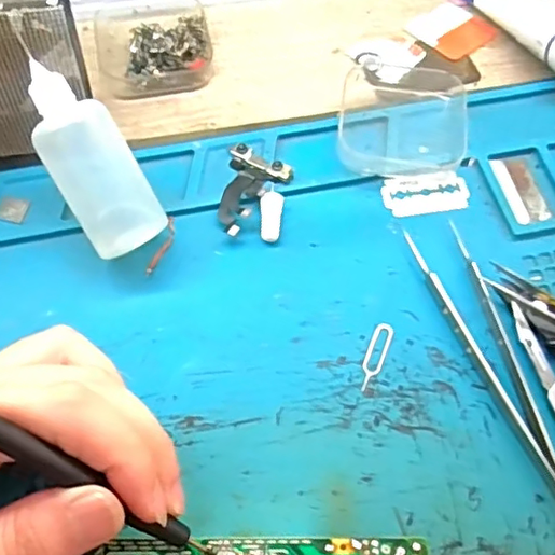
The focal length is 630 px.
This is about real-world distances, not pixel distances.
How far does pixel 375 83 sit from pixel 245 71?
0.073 metres

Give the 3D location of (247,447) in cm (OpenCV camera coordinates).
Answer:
(-1.2, 7.0, 25.7)

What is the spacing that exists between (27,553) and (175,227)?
0.165m

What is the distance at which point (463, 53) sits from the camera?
14.60 inches

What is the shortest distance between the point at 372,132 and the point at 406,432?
157 mm

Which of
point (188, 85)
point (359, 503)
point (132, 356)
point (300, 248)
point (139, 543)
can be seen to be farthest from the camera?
point (188, 85)

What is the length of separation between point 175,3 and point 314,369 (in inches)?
9.21

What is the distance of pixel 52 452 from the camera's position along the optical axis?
0.179 meters

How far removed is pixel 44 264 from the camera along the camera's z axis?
11.31 inches

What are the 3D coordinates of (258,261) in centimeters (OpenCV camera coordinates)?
(-0.9, -0.8, 29.9)

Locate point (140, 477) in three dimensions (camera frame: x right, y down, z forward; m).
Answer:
(-0.040, 0.059, 0.185)

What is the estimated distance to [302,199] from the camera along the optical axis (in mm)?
311

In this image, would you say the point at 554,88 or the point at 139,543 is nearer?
the point at 139,543

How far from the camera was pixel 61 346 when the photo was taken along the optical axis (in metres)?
0.218

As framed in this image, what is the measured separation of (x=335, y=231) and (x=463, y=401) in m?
0.097

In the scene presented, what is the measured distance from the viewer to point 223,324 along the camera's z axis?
0.282 meters

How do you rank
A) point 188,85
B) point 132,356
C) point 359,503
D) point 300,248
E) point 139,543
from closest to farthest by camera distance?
point 139,543
point 359,503
point 132,356
point 300,248
point 188,85

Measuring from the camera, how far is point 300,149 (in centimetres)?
32.7

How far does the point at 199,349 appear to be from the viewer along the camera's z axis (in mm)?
276

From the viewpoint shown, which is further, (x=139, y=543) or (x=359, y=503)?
(x=359, y=503)

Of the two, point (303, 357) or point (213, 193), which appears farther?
point (213, 193)

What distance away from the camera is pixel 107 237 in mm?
280

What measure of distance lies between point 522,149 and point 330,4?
0.486ft
